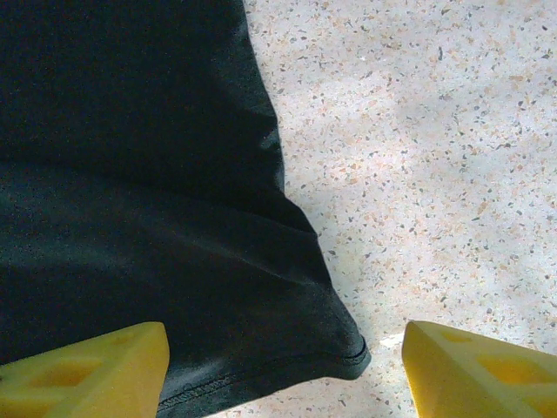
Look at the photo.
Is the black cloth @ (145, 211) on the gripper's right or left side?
Left.
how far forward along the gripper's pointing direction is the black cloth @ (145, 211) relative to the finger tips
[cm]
About 10.3 centimetres.
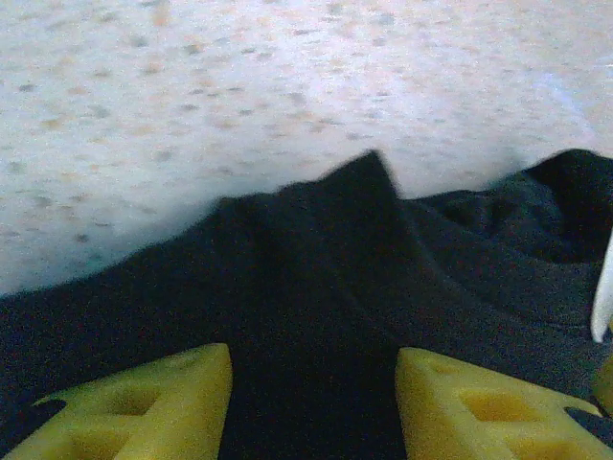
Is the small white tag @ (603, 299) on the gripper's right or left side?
Right.
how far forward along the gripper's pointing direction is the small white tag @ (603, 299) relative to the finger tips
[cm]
About 3.4 centimetres.
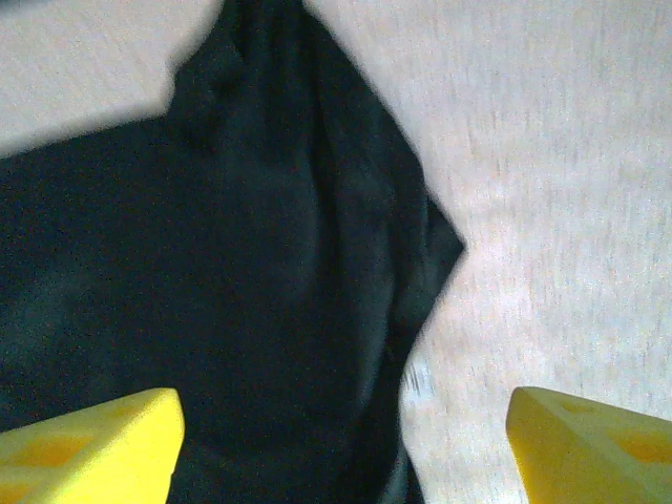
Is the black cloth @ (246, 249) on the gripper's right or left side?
Left.
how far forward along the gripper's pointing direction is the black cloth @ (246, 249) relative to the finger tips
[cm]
About 22.3 centimetres.
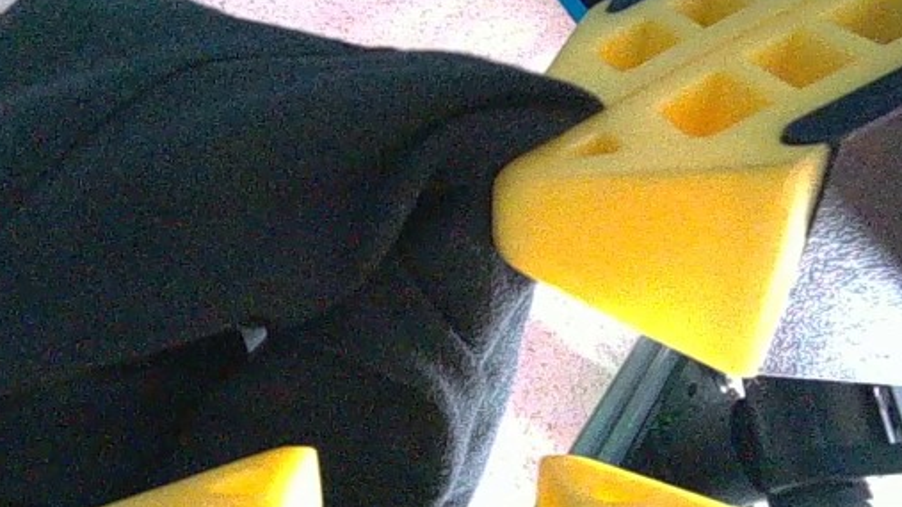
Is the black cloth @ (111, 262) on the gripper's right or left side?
Left.
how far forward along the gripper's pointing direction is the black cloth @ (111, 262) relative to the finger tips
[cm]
About 2.1 centimetres.
